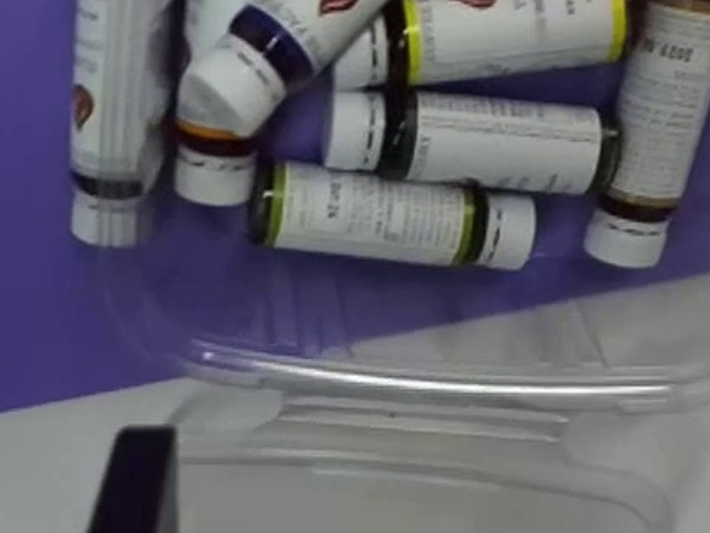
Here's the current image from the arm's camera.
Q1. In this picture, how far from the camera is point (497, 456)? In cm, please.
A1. ~39.4 centimeters

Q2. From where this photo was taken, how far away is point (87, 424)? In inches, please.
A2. ~14.8 inches

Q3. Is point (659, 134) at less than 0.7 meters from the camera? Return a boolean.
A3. true

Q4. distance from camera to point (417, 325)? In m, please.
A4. ~0.376 meters

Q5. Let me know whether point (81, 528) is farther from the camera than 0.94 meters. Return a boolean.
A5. false

